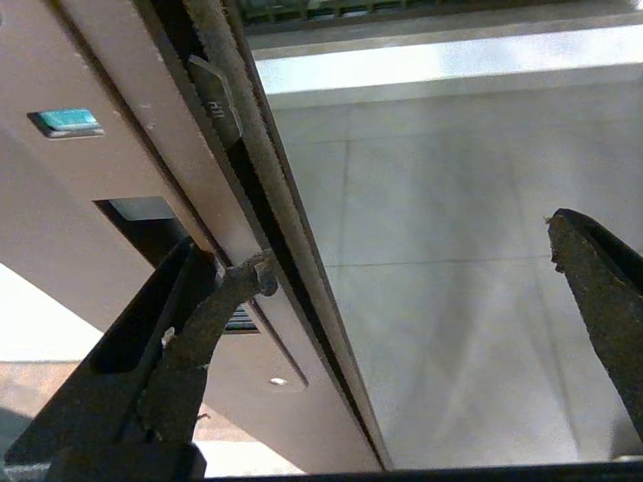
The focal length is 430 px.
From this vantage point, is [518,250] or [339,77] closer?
[518,250]

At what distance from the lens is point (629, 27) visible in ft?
4.582

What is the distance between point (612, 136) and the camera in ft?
4.663

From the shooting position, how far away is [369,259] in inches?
54.13

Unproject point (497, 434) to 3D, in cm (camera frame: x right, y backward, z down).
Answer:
(44.8, -104.6, 49.2)

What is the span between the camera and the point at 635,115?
143.2 cm

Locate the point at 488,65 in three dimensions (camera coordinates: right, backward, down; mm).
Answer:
(680, -1688, -716)

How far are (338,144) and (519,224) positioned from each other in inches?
28.99

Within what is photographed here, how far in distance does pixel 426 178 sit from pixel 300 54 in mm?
705

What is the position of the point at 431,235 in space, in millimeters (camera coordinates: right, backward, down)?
(360, -1376, -19)

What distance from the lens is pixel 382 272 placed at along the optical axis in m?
1.342

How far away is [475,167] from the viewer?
4.855ft

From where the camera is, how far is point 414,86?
1749 mm

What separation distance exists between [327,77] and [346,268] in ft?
2.816

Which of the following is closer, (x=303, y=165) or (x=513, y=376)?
(x=513, y=376)

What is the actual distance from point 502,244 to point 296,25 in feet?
3.751

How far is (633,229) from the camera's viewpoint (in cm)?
123.3

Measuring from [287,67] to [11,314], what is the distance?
1330 millimetres

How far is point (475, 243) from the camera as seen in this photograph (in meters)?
1.328

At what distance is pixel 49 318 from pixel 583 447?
165.2 cm

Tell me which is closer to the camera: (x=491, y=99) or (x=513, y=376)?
(x=513, y=376)
